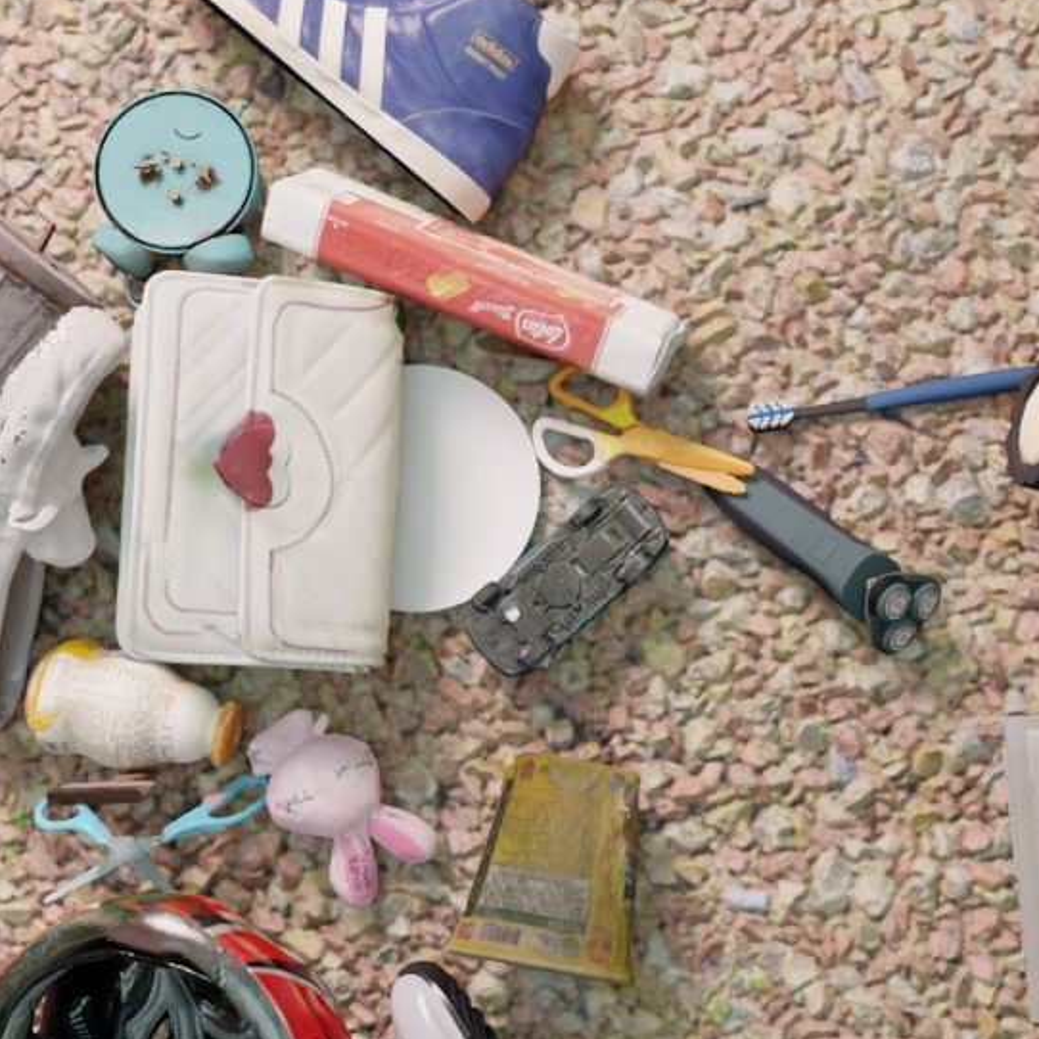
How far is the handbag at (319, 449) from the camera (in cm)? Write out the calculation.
Edges: (259, 277), (259, 667)
Actual size parallel to the image plane: about 20.0 cm
Size in pixels = 667 - 277 = 390 px
Focal length: about 1760 px
Depth = focal length * actual size / size in pixels = 1760 * 20.0 / 390 = 90.3 cm
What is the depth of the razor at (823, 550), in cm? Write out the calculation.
Edges: (743, 477), (921, 630)
Actual size parallel to the image plane: about 12.4 cm
Size in pixels = sqrt((921 - 743)^2 + (630 - 477)^2) = 235 px
Depth = focal length * actual size / size in pixels = 1760 * 12.4 / 235 = 92.9 cm
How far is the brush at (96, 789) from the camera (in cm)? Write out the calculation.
Edges: (46, 799), (156, 784)
Actual size parallel to the image plane: about 5.6 cm
Size in pixels = sqrt((156 - 46)^2 + (799 - 784)^2) = 111 px
Depth = focal length * actual size / size in pixels = 1760 * 5.6 / 111 = 88.8 cm
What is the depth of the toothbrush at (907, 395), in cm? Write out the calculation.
Edges: (745, 419), (1023, 380)
Actual size parallel to the image plane: about 15.1 cm
Size in pixels = sqrt((1023 - 745)^2 + (419 - 380)^2) = 281 px
Depth = focal length * actual size / size in pixels = 1760 * 15.1 / 281 = 94.6 cm
